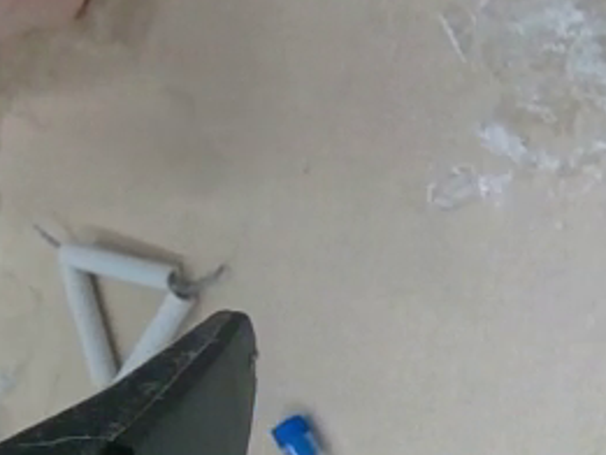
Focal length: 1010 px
> is the surface at (511, 163) closer than 67 centimetres to the camera
Yes.
> Give me the depth of the surface at (500, 200). [centimetres]
Roughly 33.1 centimetres.
> Is the camera more than 22 centimetres away from the surface at (293, 42)?
Yes.
> Would you say the surface at (128, 221) is behind the surface at (426, 207), depth-wise, from the camera's view?
Yes.
> Does the surface at (82, 432) appear closer to the camera than the surface at (595, 381) in this picture?
Yes.
